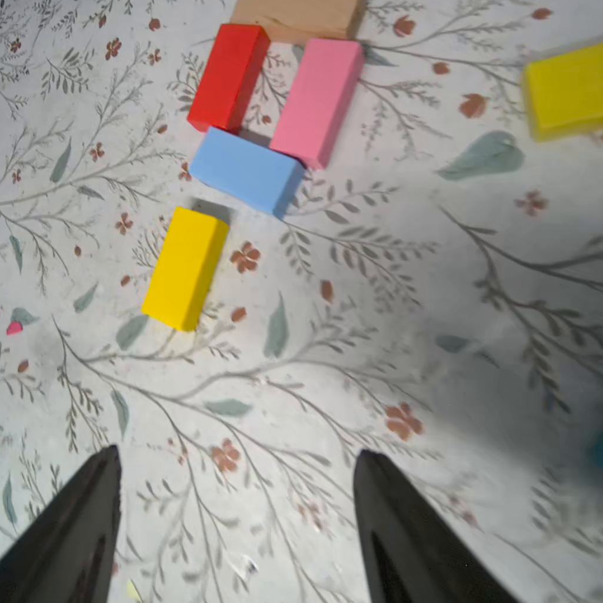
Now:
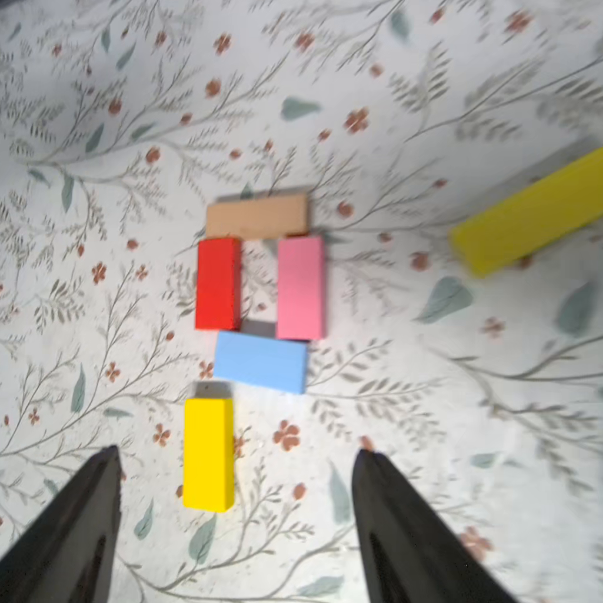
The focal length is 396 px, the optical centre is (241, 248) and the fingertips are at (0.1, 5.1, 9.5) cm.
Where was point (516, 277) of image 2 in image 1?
[591, 150]
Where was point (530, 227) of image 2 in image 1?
out of view
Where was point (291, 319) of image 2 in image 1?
[290, 132]
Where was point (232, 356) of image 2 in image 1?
[211, 154]
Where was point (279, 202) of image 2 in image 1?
out of view
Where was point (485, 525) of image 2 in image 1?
[422, 406]
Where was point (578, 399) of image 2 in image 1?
out of view
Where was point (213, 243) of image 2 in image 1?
[233, 31]
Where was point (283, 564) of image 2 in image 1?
[199, 376]
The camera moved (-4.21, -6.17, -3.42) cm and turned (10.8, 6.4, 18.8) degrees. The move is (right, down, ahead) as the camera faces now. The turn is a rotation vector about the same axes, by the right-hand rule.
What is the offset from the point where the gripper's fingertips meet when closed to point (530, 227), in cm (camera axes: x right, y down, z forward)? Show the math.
Match in image 1: out of view, so can't triangulate
Depth by eye ≈ 21.0 cm
Right of the camera = (x - centre x) * depth / focal length = (530 - 241) * 21.0 / 396 = 15.3 cm
Down from the camera = (y - centre y) * depth / focal length = (227 - 248) * 21.0 / 396 = -1.1 cm
Offset = (right, down, depth) - fingertips = (15.3, -1.1, 21.0) - (0.1, 5.1, 9.5) = (15.2, -6.2, 11.5) cm
Would the fingertips close on that exact spot? no
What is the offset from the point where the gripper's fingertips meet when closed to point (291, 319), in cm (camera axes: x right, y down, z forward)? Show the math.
Match in image 1: (290, 132)
Lens distortion: small, but non-square pixels can throw off triangulation
Depth by eye ≈ 25.1 cm
Right of the camera ≈ 3.1 cm
Down from the camera ≈ 4.2 cm
Offset = (right, down, depth) - fingertips = (3.1, 4.2, 25.1) - (0.1, 5.1, 9.5) = (3.0, -0.9, 15.6) cm
Would the fingertips close on that exact spot? no
